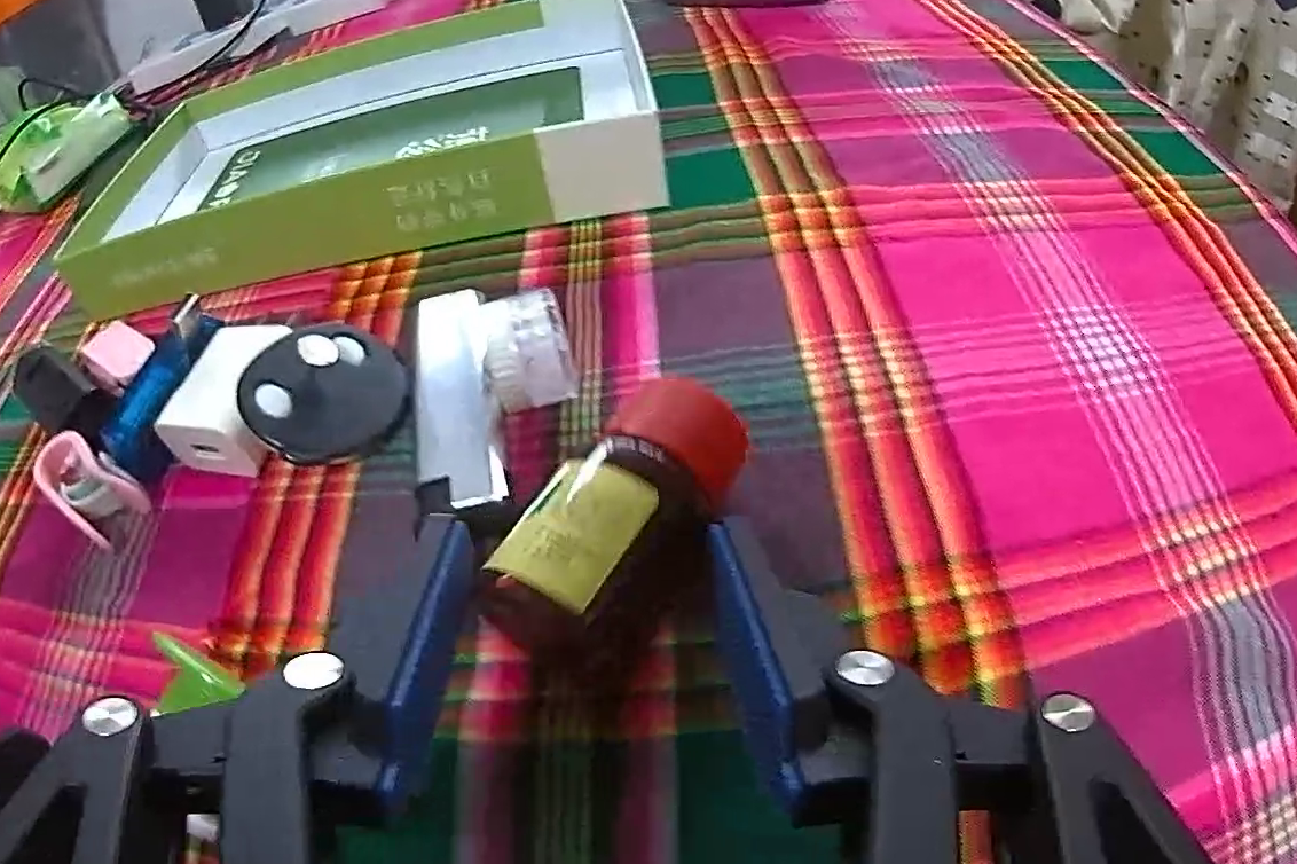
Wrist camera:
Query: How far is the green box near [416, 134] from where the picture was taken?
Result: The depth is 29.6 centimeters.
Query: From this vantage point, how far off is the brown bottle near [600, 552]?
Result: The depth is 11.3 centimeters.
